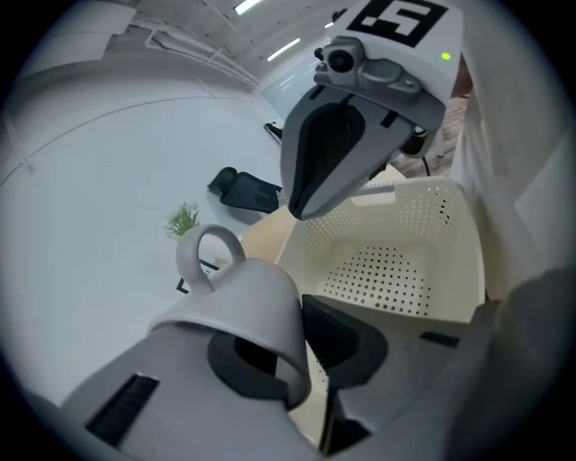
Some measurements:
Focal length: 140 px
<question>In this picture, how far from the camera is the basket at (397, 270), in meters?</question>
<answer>0.214 m.</answer>
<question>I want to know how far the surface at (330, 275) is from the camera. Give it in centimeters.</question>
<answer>30.2 cm.</answer>
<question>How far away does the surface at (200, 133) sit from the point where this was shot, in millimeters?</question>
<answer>1150 mm.</answer>
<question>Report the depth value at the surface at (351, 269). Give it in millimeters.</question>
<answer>278 mm.</answer>
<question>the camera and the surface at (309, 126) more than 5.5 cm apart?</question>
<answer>Yep.</answer>
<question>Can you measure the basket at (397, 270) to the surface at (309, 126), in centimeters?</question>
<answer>27.8 cm.</answer>
